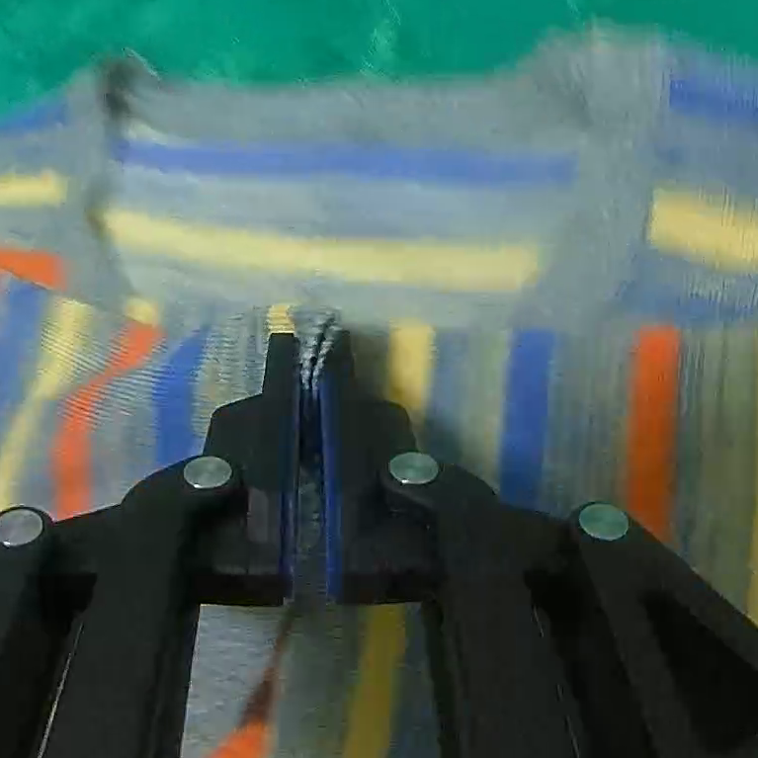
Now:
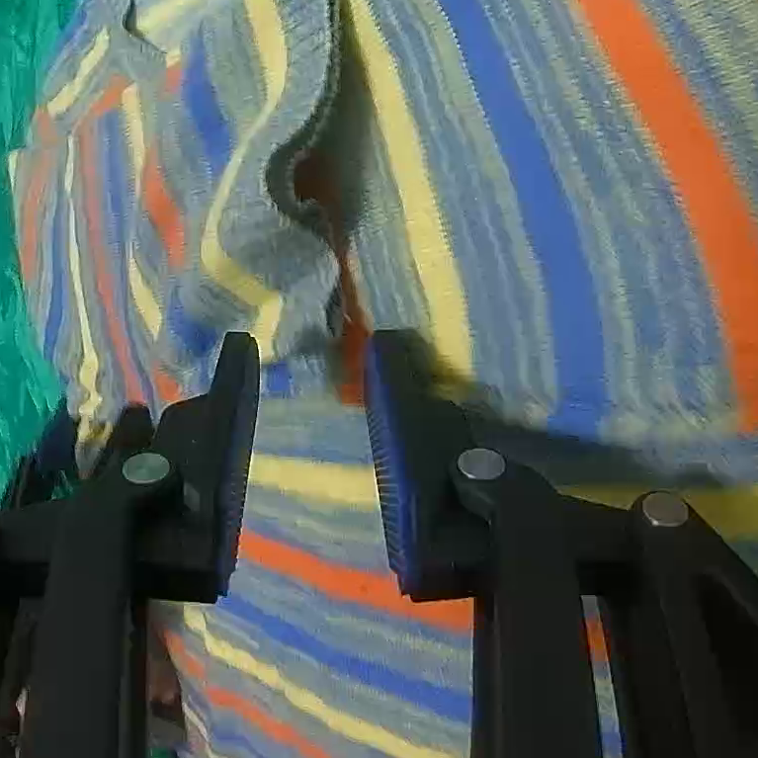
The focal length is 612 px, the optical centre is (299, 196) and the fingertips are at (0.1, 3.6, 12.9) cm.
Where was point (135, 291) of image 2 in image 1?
out of view
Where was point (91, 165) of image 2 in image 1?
out of view
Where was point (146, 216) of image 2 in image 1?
[42, 449]
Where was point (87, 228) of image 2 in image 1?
out of view
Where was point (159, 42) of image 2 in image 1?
[129, 266]
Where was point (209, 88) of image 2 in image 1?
[189, 392]
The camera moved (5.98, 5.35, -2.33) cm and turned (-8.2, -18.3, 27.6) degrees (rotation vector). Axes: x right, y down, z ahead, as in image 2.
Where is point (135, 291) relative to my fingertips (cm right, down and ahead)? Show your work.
Match in image 1: out of view, so can't triangulate
Estimated depth ≈ 19.3 cm
Right of the camera ≈ -5.3 cm
Down from the camera ≈ 3.1 cm
Offset = (right, down, depth) − fingertips = (-5.3, 3.1, 19.3) − (0.1, 3.6, 12.9) = (-5.4, -0.5, 6.4) cm
Between the fingers? no
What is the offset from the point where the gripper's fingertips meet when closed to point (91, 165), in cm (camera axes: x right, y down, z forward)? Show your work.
Match in image 1: out of view, so can't triangulate
Estimated depth ≈ 22.6 cm
Right of the camera ≈ -8.0 cm
Down from the camera ≈ -1.2 cm
Offset = (right, down, depth) − fingertips = (-8.0, -1.2, 22.6) − (0.1, 3.6, 12.9) = (-8.1, -4.8, 9.7) cm
Between the fingers? no
